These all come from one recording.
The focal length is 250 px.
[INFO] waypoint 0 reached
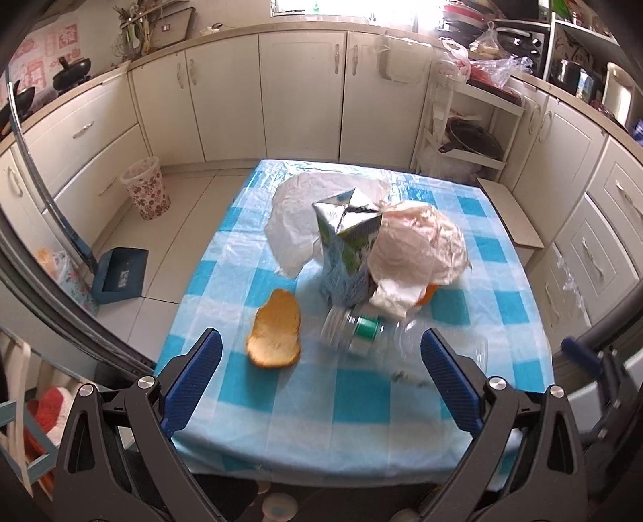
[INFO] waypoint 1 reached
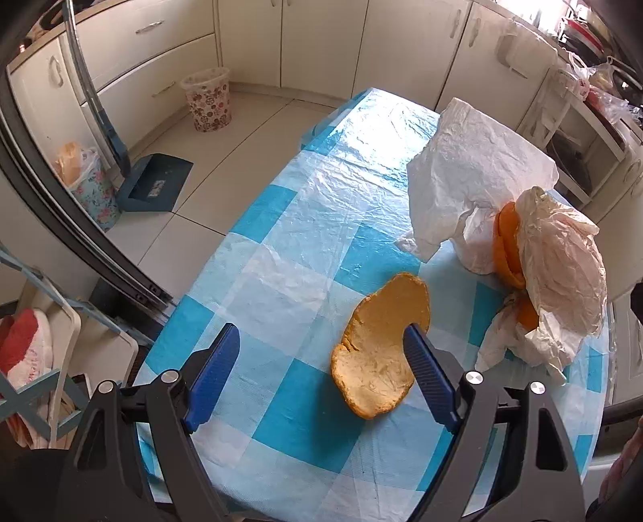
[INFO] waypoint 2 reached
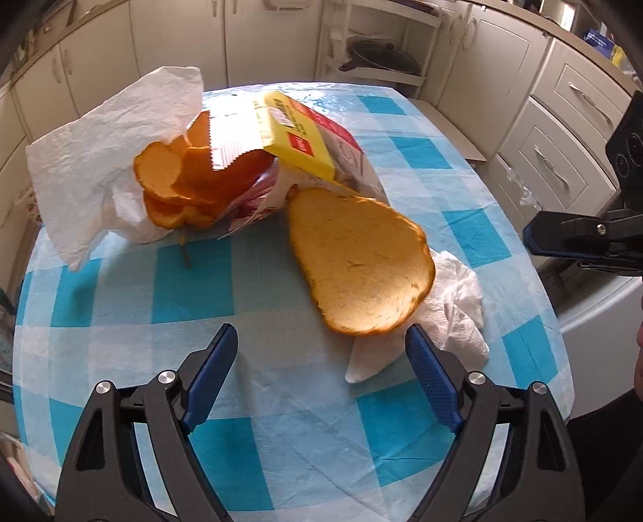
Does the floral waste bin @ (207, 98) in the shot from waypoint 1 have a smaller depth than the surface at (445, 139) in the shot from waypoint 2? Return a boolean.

false

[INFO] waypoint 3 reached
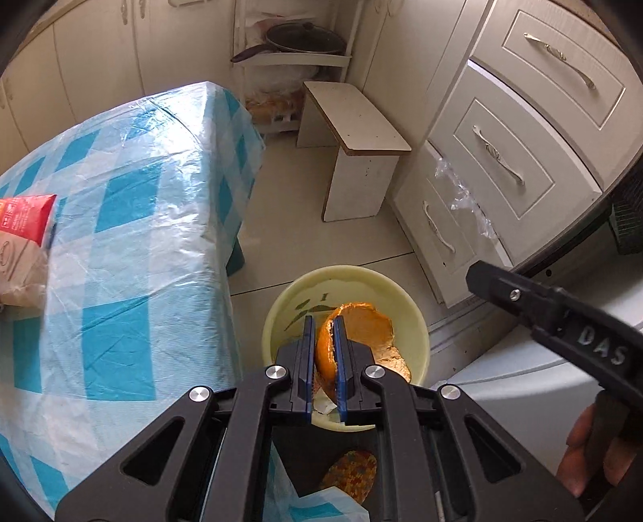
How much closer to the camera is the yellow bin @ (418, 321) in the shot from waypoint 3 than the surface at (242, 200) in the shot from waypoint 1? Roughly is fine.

42 cm

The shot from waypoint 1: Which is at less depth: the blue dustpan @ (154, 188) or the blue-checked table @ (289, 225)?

the blue-checked table

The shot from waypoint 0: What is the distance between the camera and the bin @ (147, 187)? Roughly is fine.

88 cm

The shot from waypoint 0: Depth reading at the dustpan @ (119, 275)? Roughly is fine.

76 cm

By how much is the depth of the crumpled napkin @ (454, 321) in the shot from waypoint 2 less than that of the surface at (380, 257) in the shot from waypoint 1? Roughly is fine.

6 cm

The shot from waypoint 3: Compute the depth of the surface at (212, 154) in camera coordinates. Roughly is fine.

17 cm

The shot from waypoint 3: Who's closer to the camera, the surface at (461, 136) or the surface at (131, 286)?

the surface at (131, 286)

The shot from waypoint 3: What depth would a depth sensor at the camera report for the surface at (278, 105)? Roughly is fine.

71 cm

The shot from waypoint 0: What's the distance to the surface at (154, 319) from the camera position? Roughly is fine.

68 cm

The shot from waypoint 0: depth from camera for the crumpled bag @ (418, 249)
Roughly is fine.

23 cm

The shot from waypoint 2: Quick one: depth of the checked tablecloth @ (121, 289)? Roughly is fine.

13 cm

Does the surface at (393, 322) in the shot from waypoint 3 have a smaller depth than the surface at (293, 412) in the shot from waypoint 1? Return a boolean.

false

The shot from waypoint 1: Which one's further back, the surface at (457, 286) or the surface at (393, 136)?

the surface at (393, 136)

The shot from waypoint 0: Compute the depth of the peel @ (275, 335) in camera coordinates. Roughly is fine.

24 cm

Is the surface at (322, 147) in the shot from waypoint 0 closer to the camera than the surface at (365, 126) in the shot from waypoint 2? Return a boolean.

false

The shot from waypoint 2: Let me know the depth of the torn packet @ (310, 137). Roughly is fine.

13 cm

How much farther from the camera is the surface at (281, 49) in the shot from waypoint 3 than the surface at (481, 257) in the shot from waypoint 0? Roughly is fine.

20 cm

